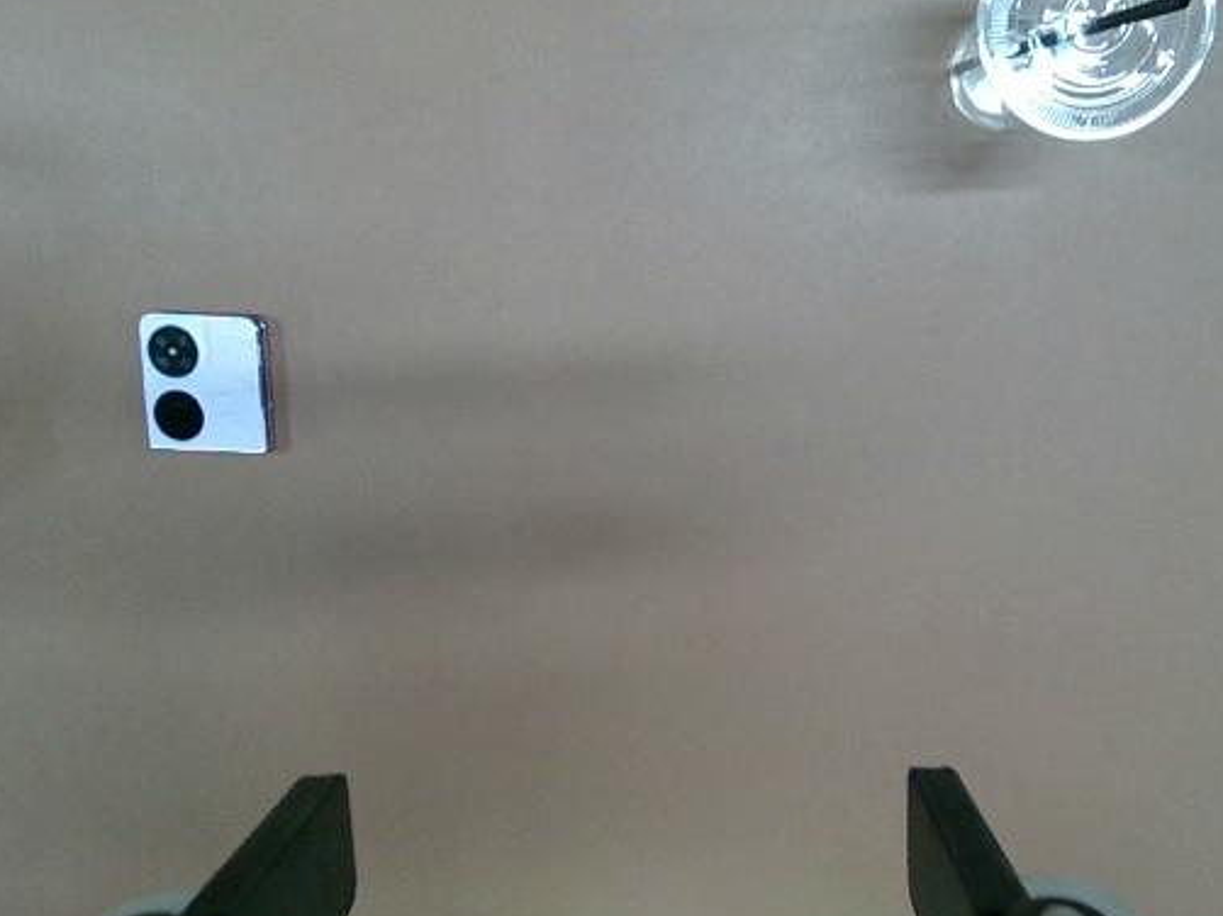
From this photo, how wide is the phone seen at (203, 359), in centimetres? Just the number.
7.7
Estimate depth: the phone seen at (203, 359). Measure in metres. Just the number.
0.568
